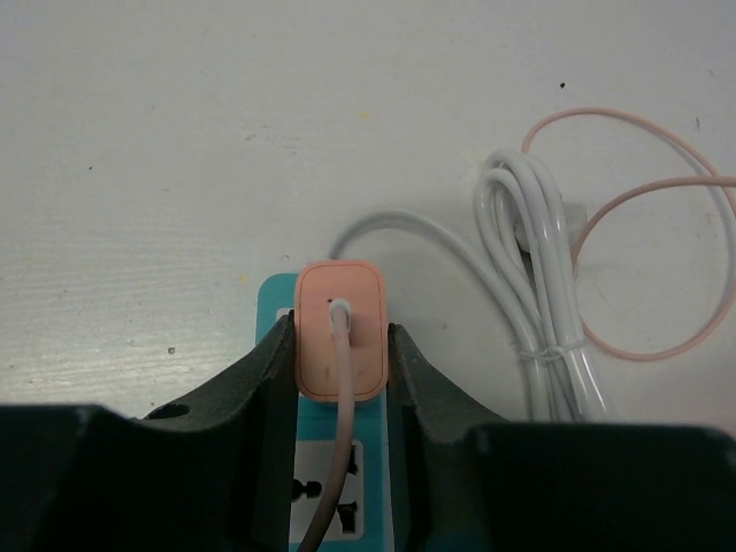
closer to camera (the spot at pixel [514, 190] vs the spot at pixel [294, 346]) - The spot at pixel [294, 346].
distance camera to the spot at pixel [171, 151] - 21.7 cm.
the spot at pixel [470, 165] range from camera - 24.4 cm.
